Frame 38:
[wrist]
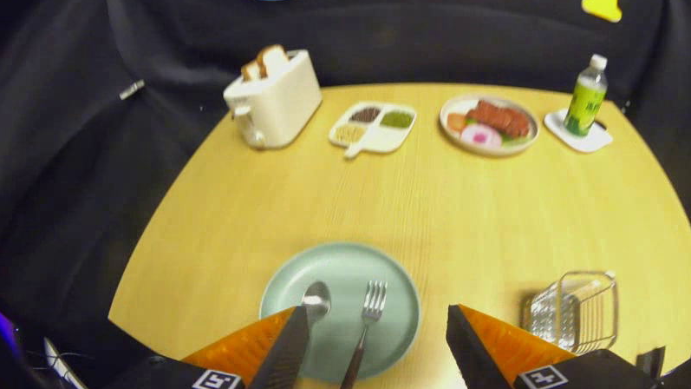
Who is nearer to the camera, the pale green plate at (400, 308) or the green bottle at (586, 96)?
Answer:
the pale green plate
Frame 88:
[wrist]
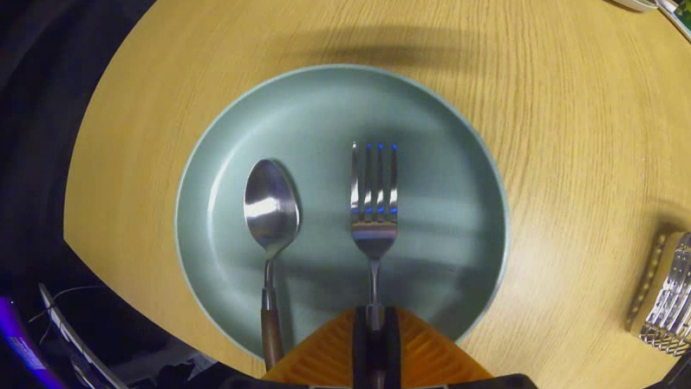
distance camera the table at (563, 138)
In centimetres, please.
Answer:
about 14.2 cm
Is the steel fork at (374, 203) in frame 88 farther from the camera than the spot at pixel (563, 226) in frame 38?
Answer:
no
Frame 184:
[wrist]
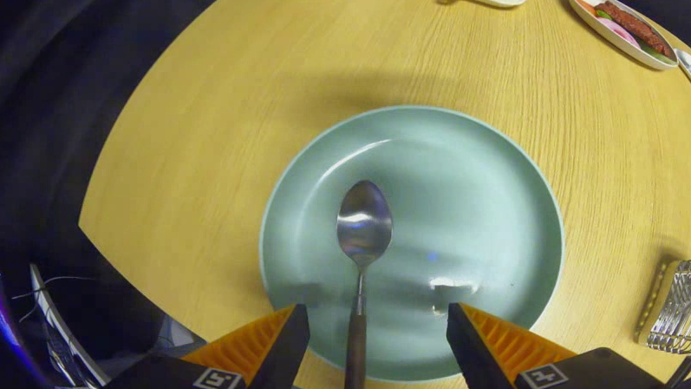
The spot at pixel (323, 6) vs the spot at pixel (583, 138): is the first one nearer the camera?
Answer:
no
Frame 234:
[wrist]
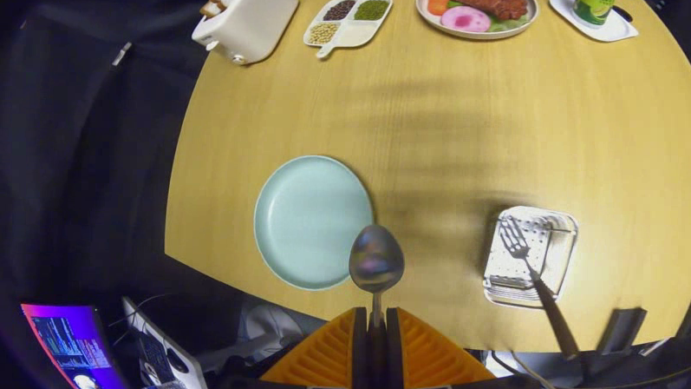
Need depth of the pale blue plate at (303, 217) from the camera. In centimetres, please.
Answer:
about 42.0 cm
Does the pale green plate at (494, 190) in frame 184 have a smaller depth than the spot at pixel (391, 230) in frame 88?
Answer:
no
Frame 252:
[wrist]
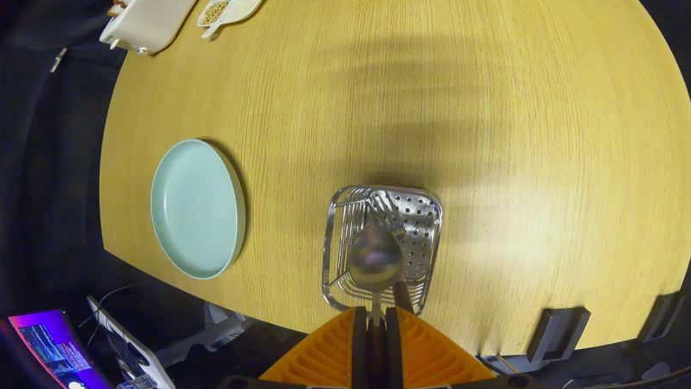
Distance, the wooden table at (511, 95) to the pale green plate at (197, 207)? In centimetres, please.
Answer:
about 41.9 cm
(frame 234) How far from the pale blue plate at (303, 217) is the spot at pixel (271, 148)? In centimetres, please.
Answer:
about 15.6 cm
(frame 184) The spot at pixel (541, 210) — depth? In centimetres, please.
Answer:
about 15.9 cm
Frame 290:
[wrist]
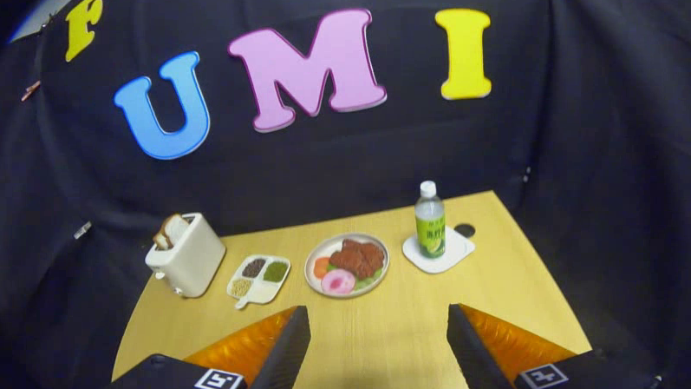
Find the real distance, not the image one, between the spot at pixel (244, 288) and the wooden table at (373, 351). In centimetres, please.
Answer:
about 37.1 cm
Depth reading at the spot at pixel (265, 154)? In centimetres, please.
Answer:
about 76.3 cm
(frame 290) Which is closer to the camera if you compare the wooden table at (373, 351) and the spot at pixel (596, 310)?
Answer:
the wooden table at (373, 351)
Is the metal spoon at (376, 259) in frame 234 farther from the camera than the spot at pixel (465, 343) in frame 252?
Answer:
no
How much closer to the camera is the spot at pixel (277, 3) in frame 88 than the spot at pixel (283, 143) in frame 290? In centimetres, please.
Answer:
52.8 cm
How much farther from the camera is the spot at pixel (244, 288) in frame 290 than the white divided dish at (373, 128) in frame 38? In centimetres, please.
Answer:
8.8 cm
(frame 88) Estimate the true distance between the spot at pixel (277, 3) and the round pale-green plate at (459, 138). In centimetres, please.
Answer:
about 24.2 cm
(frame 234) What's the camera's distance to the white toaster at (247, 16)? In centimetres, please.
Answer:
about 42.8 cm
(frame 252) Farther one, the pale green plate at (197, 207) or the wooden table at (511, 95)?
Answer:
the pale green plate
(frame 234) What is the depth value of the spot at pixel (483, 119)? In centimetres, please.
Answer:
about 32.6 cm
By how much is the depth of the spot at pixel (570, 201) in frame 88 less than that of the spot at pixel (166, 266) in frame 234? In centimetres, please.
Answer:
84.4 cm
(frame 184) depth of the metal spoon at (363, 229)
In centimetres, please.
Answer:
about 19.4 cm
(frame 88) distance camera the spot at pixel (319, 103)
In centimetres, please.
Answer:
about 17.3 cm
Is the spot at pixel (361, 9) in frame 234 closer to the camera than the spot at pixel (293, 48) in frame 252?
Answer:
no
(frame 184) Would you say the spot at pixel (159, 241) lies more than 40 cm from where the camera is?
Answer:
no
